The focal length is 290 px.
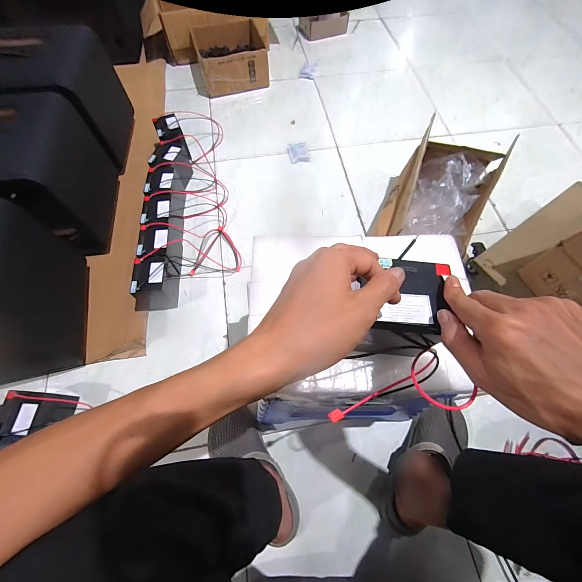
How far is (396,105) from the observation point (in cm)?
100.3

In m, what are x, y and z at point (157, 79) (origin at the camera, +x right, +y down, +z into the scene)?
(-0.498, -0.788, 1.071)

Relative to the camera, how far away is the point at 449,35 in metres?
1.125

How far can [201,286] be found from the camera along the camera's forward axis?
2.369 ft

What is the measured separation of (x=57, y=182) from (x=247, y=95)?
0.712 meters

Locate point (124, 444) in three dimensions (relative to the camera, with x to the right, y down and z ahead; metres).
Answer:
(-0.091, 0.084, 0.156)

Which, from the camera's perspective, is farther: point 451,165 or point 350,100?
point 350,100

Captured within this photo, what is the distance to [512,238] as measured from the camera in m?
0.675

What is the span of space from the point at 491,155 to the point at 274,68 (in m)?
0.864

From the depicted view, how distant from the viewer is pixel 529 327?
18.0 centimetres

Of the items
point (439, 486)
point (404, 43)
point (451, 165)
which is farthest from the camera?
point (404, 43)

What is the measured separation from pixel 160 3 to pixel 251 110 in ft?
1.700

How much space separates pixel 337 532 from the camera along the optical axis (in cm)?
52.3

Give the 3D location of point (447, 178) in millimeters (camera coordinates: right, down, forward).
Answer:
(346, -250, 635)

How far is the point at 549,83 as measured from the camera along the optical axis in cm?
109.5

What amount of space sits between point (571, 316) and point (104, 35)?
4.868 ft

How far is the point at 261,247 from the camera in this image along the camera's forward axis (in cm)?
39.5

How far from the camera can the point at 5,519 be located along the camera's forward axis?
0.454 ft

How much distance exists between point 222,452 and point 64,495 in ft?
1.436

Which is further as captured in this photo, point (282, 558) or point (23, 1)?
point (23, 1)

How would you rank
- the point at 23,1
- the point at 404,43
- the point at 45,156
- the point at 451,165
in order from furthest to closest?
the point at 404,43
the point at 23,1
the point at 451,165
the point at 45,156

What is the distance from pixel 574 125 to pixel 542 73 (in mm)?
333

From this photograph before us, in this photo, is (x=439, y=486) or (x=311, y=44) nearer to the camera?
(x=439, y=486)
